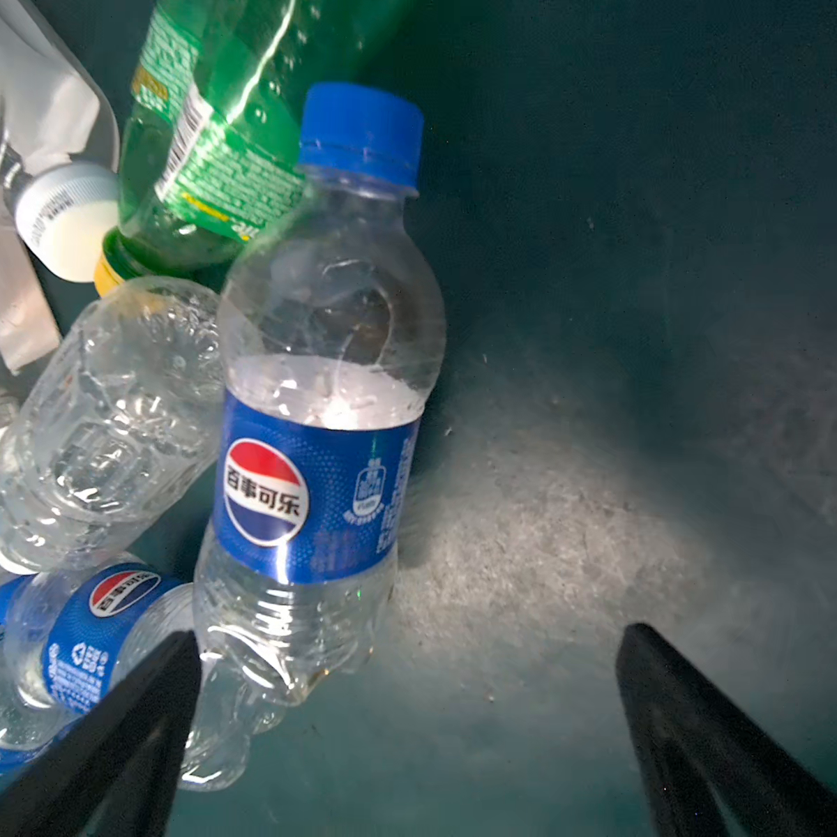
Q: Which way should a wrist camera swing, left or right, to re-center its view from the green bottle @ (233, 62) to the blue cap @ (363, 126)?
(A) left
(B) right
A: (B) right
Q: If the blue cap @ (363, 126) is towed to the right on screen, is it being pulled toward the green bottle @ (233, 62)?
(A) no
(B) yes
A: (A) no
